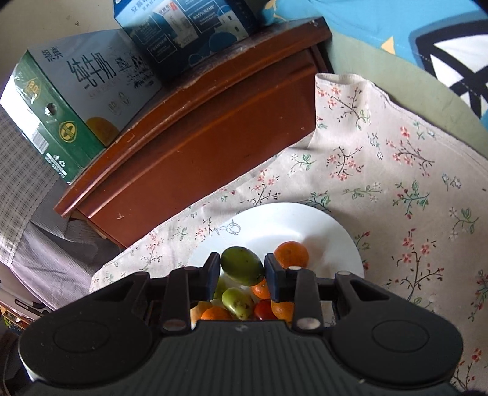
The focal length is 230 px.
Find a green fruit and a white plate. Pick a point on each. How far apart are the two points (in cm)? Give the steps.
Green fruit: pixel (239, 263), depth ≈ 13.5 cm
White plate: pixel (260, 228), depth ≈ 25.8 cm
Gap across the image ≈ 2.4 cm
Depth gap = 25.8 - 13.5 = 12.3 cm
Straight-line distance = √(gap across the image² + depth gap²) = √(2.4² + 12.3²) = 12.5 cm
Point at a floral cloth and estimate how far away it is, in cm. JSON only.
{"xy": [407, 191], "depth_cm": 18.4}
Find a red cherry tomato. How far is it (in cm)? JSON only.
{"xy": [263, 312], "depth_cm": 18.0}
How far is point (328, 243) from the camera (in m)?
0.200
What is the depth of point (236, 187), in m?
0.338
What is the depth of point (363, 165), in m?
0.240
